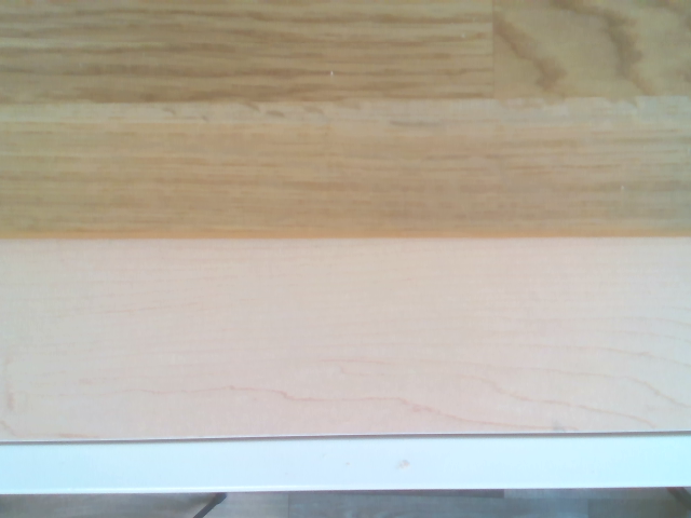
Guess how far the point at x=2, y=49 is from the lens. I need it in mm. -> 236 mm
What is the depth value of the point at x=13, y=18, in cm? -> 23.6 cm
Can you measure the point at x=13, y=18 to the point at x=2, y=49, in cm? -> 1.1 cm
